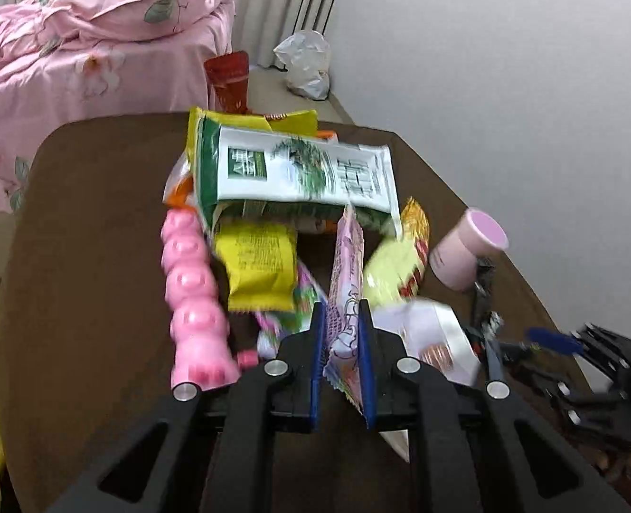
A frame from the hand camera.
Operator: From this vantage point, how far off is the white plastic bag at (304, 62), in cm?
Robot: 144.9
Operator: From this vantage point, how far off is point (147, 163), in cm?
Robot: 24.1
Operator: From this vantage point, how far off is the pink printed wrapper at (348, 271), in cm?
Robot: 13.3
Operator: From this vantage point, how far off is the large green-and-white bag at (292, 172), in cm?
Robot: 19.5
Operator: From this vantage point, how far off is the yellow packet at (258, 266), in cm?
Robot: 17.4
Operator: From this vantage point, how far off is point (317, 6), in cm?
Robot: 151.1
